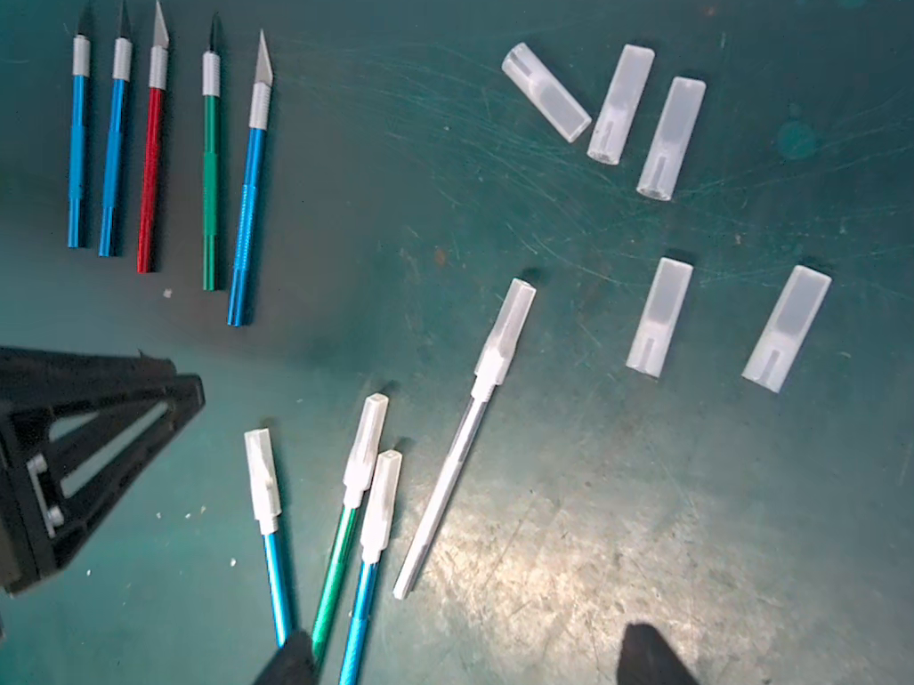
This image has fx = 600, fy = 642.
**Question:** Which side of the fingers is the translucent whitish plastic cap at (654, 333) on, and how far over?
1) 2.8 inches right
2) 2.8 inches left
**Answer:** 1

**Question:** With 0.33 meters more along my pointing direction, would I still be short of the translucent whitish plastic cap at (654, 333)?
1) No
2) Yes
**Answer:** 1

